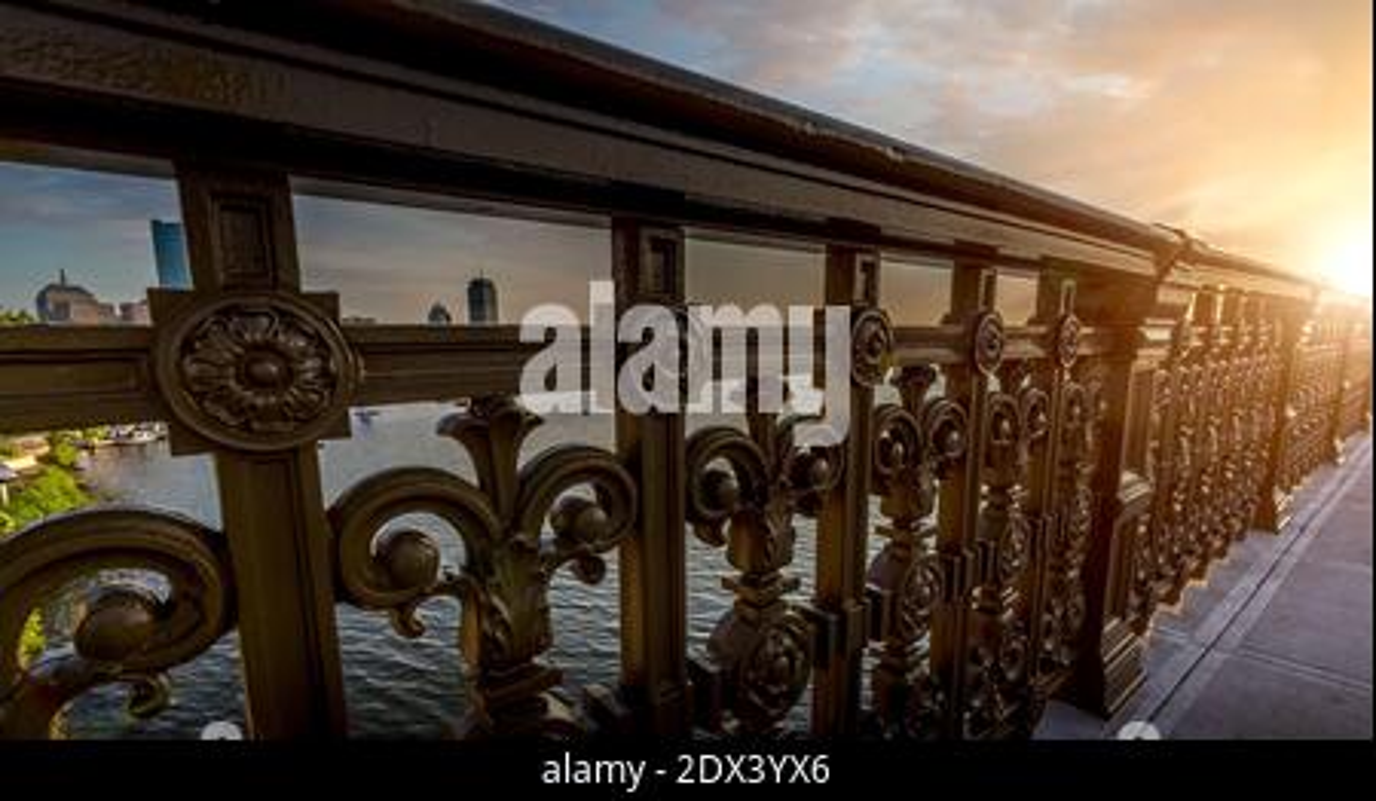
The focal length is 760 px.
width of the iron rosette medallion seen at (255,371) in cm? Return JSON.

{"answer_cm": 13.4}

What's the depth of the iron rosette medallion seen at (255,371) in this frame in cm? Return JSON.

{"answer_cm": 50.9}

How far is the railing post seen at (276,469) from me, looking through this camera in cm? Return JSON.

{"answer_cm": 54.2}

